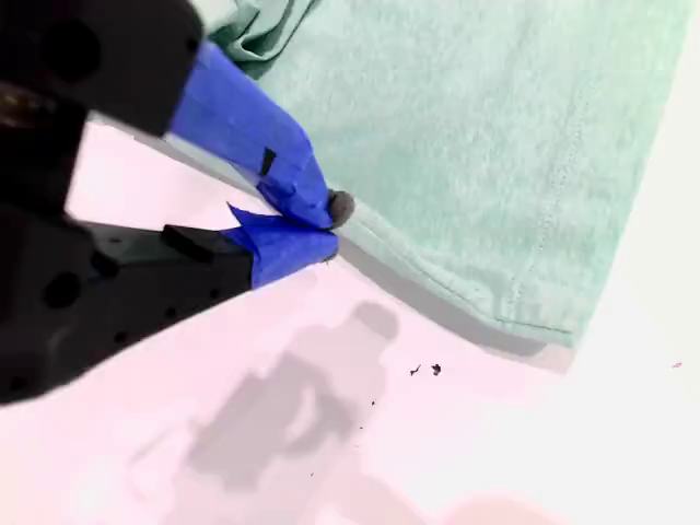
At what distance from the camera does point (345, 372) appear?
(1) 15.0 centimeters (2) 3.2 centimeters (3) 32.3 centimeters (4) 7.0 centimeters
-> (1) 15.0 centimeters
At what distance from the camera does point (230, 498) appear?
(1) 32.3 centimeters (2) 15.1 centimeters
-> (2) 15.1 centimeters
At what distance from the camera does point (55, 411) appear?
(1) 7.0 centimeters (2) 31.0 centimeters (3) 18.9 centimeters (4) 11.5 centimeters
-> (3) 18.9 centimeters
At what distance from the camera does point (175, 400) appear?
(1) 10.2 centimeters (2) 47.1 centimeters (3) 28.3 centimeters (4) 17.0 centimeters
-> (4) 17.0 centimeters
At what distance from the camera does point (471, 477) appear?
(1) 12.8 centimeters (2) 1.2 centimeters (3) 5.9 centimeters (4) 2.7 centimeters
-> (1) 12.8 centimeters
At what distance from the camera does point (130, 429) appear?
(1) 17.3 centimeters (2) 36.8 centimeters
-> (1) 17.3 centimeters
